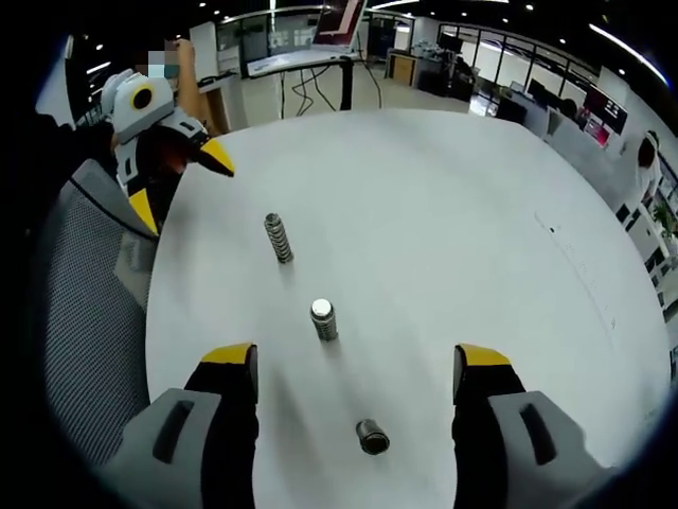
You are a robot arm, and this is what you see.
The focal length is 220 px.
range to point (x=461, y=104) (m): 3.236
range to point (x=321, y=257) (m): 0.228
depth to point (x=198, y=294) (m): 0.196
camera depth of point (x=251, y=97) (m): 2.639
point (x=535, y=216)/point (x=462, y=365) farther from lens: point (x=535, y=216)
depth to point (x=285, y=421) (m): 0.132
